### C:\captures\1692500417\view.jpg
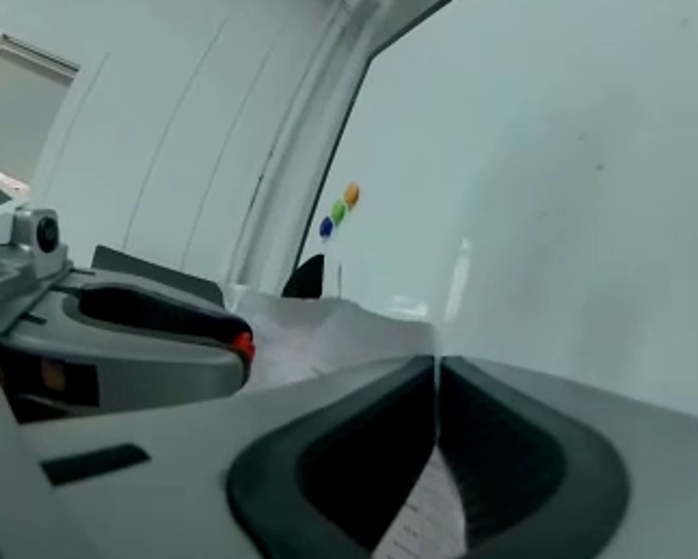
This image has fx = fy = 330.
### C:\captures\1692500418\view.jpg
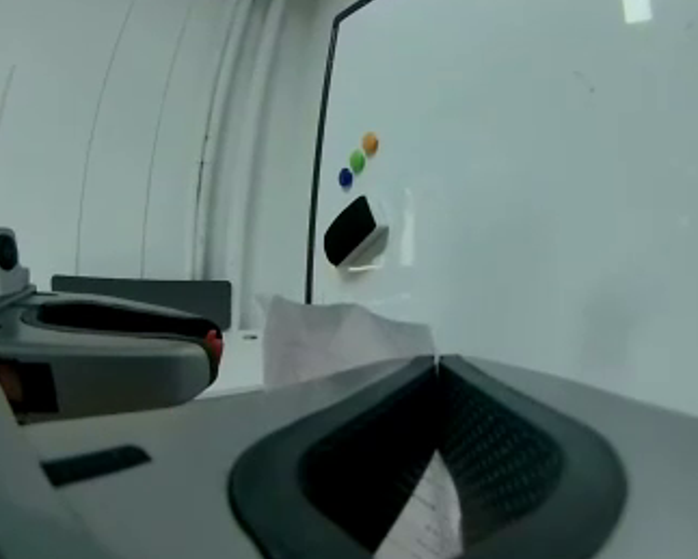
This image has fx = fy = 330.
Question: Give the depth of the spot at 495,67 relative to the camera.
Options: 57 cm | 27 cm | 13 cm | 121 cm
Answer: 27 cm

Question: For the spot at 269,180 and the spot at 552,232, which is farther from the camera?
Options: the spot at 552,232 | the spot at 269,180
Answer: the spot at 269,180

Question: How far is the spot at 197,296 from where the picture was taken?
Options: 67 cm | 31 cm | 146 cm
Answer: 146 cm

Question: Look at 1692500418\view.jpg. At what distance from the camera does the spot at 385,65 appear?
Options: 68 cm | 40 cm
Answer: 40 cm

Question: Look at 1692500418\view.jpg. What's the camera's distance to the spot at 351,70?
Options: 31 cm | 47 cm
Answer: 47 cm

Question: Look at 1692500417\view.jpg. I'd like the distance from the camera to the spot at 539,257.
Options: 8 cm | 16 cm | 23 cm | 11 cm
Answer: 16 cm

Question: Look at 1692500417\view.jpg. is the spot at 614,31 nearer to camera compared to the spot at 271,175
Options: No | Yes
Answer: Yes

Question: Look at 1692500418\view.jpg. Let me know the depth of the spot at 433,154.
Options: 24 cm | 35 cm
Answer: 35 cm

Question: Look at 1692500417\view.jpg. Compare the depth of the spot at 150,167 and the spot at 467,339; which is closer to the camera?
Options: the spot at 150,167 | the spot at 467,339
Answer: the spot at 467,339

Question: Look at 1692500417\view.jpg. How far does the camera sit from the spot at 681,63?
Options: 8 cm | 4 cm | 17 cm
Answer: 8 cm

